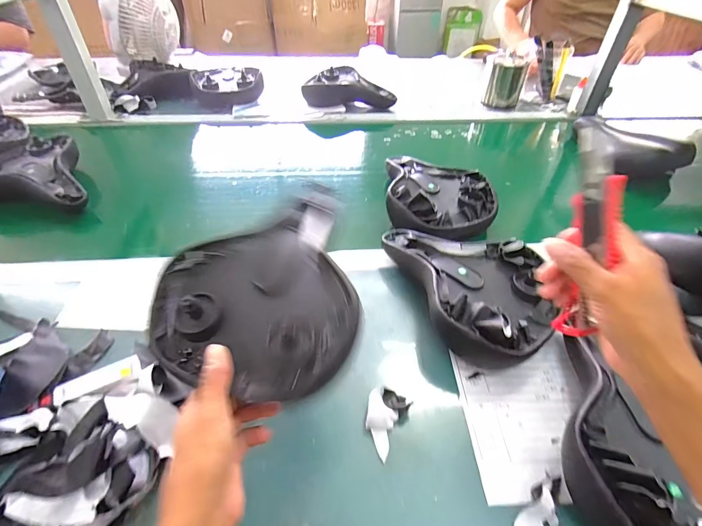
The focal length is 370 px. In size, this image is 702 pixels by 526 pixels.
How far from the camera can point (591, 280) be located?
277 millimetres

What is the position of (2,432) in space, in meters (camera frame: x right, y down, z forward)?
(-0.325, 0.158, 0.345)

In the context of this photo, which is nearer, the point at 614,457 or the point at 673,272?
the point at 614,457

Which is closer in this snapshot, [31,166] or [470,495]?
[470,495]

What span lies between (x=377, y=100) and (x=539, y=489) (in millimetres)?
966

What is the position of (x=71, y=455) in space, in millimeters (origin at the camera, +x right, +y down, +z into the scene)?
(-247, 171, 328)

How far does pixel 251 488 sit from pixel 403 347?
0.224m

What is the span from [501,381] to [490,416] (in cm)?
4.9

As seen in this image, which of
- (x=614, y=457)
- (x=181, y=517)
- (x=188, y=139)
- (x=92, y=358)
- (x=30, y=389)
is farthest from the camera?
(x=188, y=139)

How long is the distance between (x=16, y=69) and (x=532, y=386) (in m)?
1.784

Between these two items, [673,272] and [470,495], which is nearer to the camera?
[470,495]

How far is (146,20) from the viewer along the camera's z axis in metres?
1.091

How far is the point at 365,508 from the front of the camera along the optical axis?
1.089 feet

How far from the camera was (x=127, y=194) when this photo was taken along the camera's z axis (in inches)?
40.97

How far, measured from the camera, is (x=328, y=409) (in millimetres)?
399

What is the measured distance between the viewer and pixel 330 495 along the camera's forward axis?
0.338m

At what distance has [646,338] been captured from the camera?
250 millimetres

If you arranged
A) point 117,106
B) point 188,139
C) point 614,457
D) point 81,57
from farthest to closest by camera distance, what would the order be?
point 188,139, point 117,106, point 81,57, point 614,457

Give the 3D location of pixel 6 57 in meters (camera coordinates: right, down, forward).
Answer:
(-1.223, -0.732, 1.316)

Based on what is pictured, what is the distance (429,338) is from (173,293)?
0.993 feet

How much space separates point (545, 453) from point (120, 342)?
49.1 cm

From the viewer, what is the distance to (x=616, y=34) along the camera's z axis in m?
0.900

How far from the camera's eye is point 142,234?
37.23 inches
